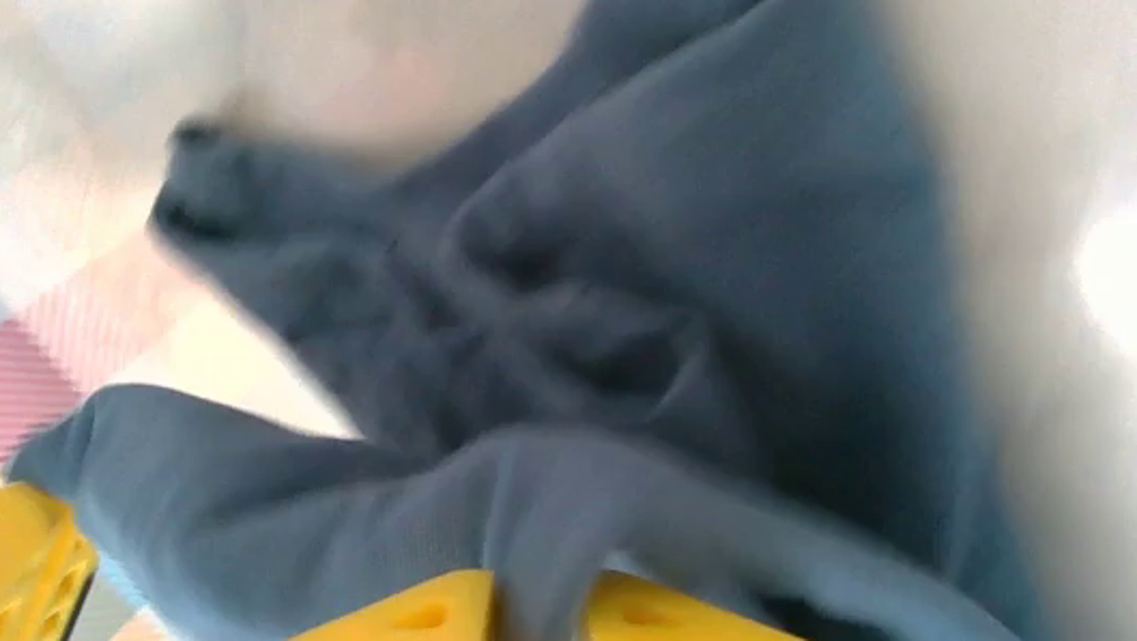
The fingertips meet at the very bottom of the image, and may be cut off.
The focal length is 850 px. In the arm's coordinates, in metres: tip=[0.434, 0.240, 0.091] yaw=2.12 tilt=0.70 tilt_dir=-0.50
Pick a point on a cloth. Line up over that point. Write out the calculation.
Cloth: pixel (701, 293)
Where the gripper would land: (763, 301)
Offset right in the picture ≈ -0.010 m
Offset up in the picture ≈ -0.002 m
Picture right, in the arm's axes = (cos(yaw), sin(yaw)) = (cos(2.12), sin(2.12)) = (-0.522, 0.853)
Picture up, in the arm's axes = (-sin(yaw), cos(yaw)) = (-0.853, -0.522)
Move = offset right × picture right + offset up × picture up = -0.010 × (-0.522, 0.853) + (-0.002) × (-0.853, -0.522) = (0.007, -0.007) m
Target = tip + move = (0.434, 0.240) + (0.007, -0.007) = (0.441, 0.233) m
Length of the move = √(0.007² + (-0.007)²) = 0.010 m
Lined up before the move (within 0.02 m)? 0.010 < 0.02, so yes
